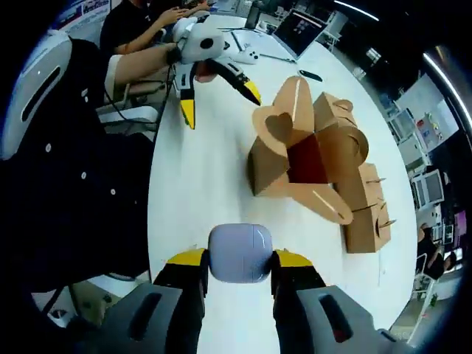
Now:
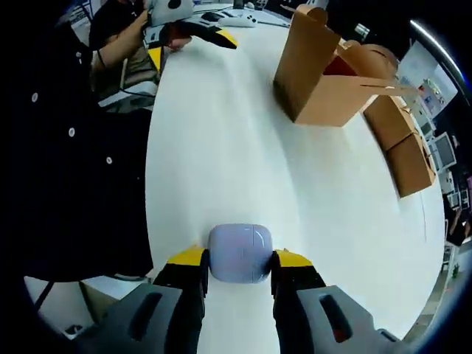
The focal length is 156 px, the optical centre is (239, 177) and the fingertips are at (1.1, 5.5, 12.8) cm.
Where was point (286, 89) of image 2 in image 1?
[255, 167]
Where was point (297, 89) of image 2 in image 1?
[260, 175]
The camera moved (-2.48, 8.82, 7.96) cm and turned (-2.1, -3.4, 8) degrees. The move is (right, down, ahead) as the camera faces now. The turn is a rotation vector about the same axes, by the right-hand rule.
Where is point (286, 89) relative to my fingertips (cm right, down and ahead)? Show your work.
Match in image 1: (255, 167)
Lens distortion: too large to triangulate
Depth ≈ 18.2 cm
Right of the camera ≈ 6.4 cm
Down from the camera ≈ -12.0 cm
From the fingertips = (right, down, depth) − fingertips = (6.4, -12.0, 18.2) − (1.1, 5.5, 12.8) = (5.3, -17.5, 5.4) cm
Is that point where the fingertips would close? no
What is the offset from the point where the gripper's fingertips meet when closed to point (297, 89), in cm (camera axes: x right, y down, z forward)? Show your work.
Match in image 1: (260, 175)
Lens distortion: too large to triangulate
Depth ≈ 15.7 cm
Right of the camera ≈ 7.0 cm
Down from the camera ≈ -10.6 cm
From the fingertips = (right, down, depth) − fingertips = (7.0, -10.6, 15.7) − (1.1, 5.5, 12.8) = (5.9, -16.1, 2.9) cm
Is that point where the fingertips would close? no
